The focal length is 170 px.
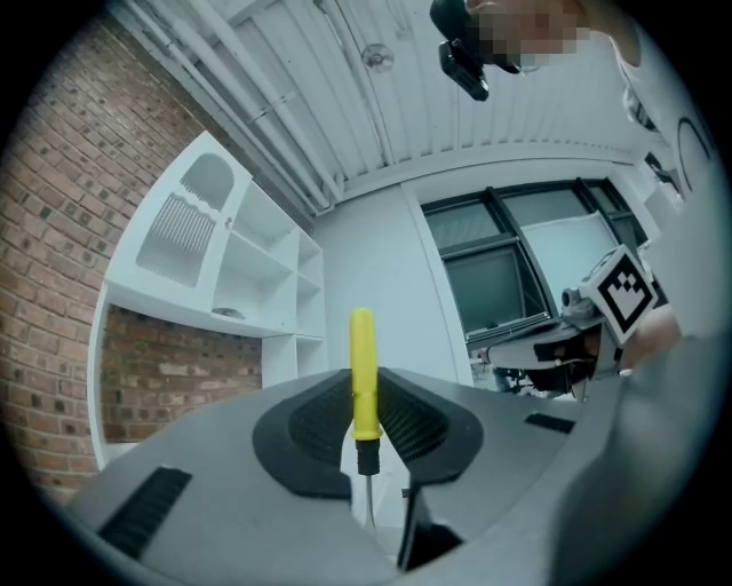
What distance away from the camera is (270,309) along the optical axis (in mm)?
820

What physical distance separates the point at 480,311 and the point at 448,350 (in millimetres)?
627

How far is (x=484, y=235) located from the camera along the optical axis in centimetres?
161.7

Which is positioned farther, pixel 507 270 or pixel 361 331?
pixel 507 270

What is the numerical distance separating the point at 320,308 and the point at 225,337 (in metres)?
0.557

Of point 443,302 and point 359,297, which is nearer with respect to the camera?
point 443,302

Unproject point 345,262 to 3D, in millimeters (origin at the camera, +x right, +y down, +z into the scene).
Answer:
(-176, -239, 1507)

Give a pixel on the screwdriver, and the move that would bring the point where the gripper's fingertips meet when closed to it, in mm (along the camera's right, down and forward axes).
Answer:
[361, 372], offset (-10, 0, -6)

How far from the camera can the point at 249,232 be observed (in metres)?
0.855

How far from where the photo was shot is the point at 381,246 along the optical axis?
4.771ft

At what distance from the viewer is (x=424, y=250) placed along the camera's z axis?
132.4 centimetres

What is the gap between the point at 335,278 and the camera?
1.482 meters

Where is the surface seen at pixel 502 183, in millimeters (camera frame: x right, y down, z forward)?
(1634, -1268, 1548)

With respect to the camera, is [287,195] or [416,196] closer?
[287,195]

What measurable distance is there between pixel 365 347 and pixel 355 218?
1.738 meters

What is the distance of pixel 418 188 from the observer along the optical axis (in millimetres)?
1633

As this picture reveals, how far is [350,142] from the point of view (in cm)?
133.9

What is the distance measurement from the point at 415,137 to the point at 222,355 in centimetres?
225.2
